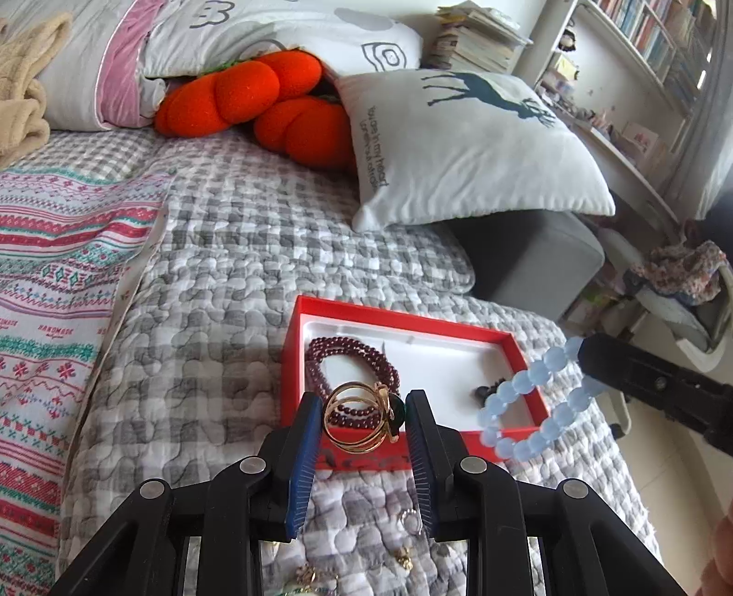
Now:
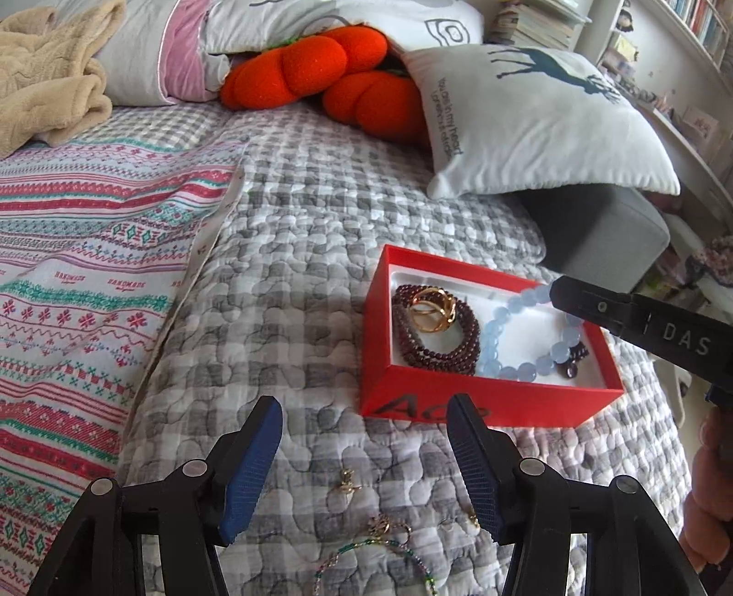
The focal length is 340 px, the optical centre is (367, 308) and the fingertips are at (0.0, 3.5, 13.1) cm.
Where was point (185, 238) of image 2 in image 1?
[109, 282]
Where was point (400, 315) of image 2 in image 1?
[313, 371]
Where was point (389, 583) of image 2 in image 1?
out of view
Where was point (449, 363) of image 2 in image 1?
[364, 419]
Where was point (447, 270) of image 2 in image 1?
[363, 317]
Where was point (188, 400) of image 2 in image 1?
[116, 457]
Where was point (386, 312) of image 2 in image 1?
[296, 370]
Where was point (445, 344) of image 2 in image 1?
[361, 399]
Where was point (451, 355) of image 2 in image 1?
[367, 410]
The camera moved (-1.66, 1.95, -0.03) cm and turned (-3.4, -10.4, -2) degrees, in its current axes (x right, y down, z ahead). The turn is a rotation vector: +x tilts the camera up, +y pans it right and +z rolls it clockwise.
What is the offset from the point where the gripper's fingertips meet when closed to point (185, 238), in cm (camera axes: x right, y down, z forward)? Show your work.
In image 1: (109, 282)
Lens distortion: too large to triangulate
Estimated depth ≈ 28.5 cm
Right of the camera ≈ -17.4 cm
Down from the camera ≈ -6.7 cm
From the fingertips = (right, down, depth) - fingertips = (-17.4, -6.7, 28.5) - (0.0, 3.5, 13.1) = (-17.4, -10.2, 15.4) cm
Is that point where the fingertips would close? no
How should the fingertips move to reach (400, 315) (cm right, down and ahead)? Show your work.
In image 1: (313, 371)
Lens distortion: small
With the camera's turn undone = (313, 371) rotated by (3.4, 10.4, 2) degrees = (374, 349)
Parallax in y = 349 - 315 = 34 px
Pixels from centre = 349 - 308 = 41 px
Depth = (focal length × move down - pixels from centre × move ahead) / parallax = (340 × 1.95 - 41 × (-0.03)) / 34 = (663 - (-1.23)) / 34 = 664.23 / 34 = 19.5 cm
Right of the camera = (x - centre x) × depth / focal length = (400 - 367) × 19.5 / 340 = 1.9 cm
Down from the camera = (y - centre y) × depth / focal length = (315 - 308) × 19.5 / 340 = 0.4 cm
From the fingertips = (right, down, depth) - fingertips = (1.9, 0.4, 19.5) - (0.0, 3.5, 13.1) = (1.9, -3.1, 6.4) cm
Is that point where the fingertips would close? no
